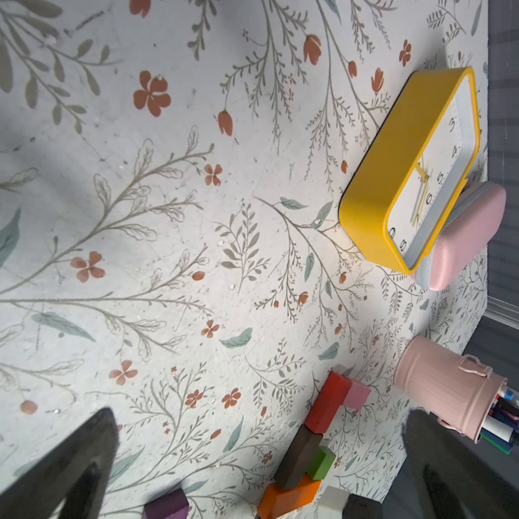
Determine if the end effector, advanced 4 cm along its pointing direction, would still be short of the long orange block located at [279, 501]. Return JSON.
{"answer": true}
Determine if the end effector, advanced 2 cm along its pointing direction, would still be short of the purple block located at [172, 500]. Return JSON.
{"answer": true}
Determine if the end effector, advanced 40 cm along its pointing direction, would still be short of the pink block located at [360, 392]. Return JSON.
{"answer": false}
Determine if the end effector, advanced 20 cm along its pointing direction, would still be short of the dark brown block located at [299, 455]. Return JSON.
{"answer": false}
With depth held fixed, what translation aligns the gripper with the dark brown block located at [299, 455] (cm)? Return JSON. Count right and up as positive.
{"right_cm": 3.7, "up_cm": -21.1}
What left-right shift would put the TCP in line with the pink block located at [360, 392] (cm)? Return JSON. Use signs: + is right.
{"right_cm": 11.4}
